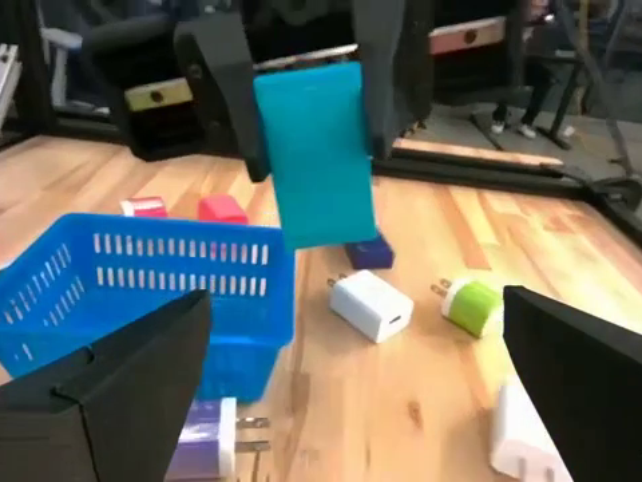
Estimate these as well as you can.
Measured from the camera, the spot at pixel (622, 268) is 41.8 cm away.
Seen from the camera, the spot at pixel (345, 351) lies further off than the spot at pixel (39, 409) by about 22.9 cm.
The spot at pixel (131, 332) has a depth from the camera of 8.0 cm.
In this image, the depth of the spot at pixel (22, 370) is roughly 21.7 cm.
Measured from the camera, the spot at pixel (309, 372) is 26.6 cm away.
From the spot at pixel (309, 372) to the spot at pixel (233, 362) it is 6.7 cm.
